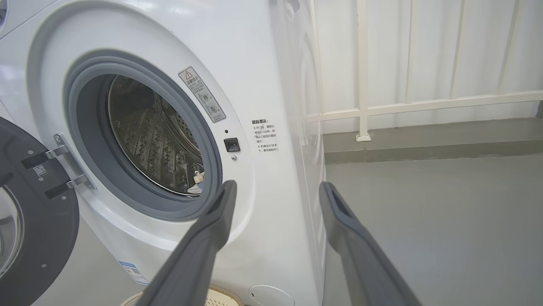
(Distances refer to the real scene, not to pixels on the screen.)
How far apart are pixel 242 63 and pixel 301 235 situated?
26.6 centimetres

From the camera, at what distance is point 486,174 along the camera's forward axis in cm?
75.8

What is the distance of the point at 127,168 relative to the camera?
47.4 centimetres

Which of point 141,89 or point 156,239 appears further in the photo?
point 141,89

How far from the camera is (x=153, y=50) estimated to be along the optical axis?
0.267 m

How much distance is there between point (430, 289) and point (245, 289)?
0.426 meters

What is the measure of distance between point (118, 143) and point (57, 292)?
2.154 ft

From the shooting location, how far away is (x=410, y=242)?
0.583 metres

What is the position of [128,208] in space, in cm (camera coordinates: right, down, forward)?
(-31.7, 12.5, 45.2)

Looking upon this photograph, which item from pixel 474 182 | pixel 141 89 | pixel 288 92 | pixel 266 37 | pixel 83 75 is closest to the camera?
pixel 266 37

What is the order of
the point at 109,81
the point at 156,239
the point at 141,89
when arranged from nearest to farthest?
the point at 109,81
the point at 156,239
the point at 141,89

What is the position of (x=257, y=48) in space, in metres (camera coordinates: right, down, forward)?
(-0.015, -0.111, 0.220)

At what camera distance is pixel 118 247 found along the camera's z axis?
0.520 meters

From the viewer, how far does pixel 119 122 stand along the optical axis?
1.568 ft

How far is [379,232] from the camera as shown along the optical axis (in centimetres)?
63.3

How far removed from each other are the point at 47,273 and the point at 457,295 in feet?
2.882

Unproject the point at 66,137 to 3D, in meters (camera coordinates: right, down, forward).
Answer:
(-0.408, -0.030, 0.396)

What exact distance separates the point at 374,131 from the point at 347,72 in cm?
35.2

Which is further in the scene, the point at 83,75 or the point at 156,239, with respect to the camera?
the point at 156,239

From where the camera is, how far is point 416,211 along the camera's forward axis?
676 mm

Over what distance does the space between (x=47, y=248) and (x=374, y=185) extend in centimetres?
98.7

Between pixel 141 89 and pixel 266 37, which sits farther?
pixel 141 89

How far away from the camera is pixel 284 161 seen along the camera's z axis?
276 millimetres
